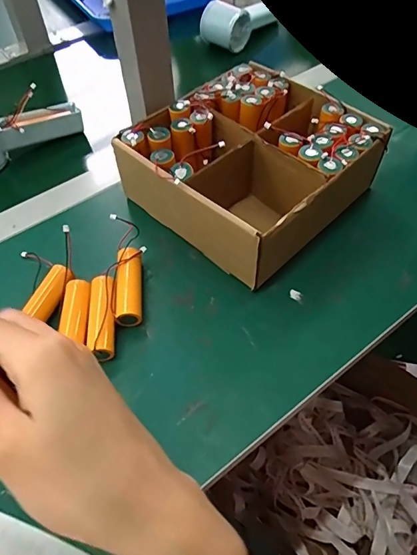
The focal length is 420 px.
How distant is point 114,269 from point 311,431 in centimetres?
54.2

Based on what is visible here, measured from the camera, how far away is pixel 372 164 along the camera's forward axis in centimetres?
41.1

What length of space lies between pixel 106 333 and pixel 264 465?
20.87 inches

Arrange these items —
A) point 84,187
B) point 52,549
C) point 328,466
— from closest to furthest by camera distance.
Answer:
1. point 52,549
2. point 84,187
3. point 328,466

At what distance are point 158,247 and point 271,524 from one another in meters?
0.58

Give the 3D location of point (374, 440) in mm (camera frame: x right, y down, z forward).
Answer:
(319, 314, 806)

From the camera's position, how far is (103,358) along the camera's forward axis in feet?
1.09

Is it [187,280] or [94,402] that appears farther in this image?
[187,280]

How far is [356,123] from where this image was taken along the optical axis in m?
0.40

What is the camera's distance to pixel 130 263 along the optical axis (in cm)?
37.4

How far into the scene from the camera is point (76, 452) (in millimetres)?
153

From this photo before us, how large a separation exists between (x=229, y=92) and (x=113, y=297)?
0.787 ft

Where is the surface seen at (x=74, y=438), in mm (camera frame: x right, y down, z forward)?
(-49, 59, 154)

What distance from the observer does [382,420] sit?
0.81 meters

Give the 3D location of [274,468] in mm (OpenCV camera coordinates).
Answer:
(116, 334, 734)

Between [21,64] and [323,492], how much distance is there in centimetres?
84.1

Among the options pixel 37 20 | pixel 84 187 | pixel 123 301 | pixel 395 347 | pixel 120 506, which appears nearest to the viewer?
pixel 120 506

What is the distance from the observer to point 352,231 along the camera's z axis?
41.4 centimetres

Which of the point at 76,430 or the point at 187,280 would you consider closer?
the point at 76,430

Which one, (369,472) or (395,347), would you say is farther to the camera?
(395,347)

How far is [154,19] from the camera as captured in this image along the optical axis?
37.2cm

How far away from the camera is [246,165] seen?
0.40 metres
